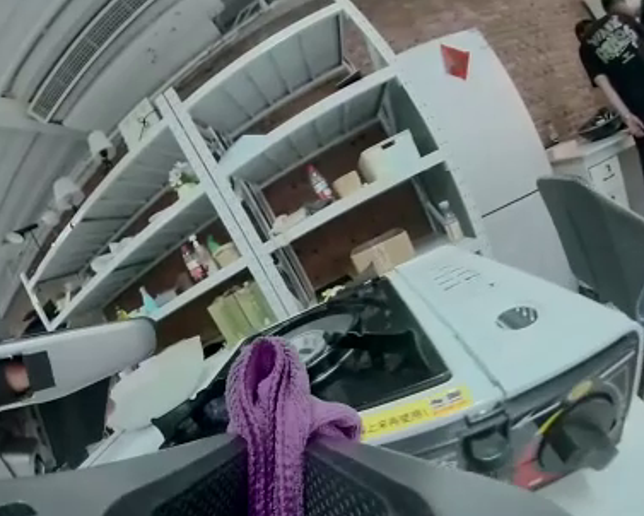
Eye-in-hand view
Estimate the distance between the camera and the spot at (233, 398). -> Roughly 8.7 cm from the viewpoint.
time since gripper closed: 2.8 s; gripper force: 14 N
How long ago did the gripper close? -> 2.8 s ago
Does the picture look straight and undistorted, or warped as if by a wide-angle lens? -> Warped, like a wide-angle lens
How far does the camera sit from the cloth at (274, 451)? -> Depth: 7.6 cm.
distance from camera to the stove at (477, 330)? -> About 13.4 cm from the camera.
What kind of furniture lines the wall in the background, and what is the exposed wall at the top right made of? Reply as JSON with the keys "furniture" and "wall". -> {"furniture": "shelves", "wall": "brick"}
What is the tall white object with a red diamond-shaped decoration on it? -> It looks like a refrigerator.
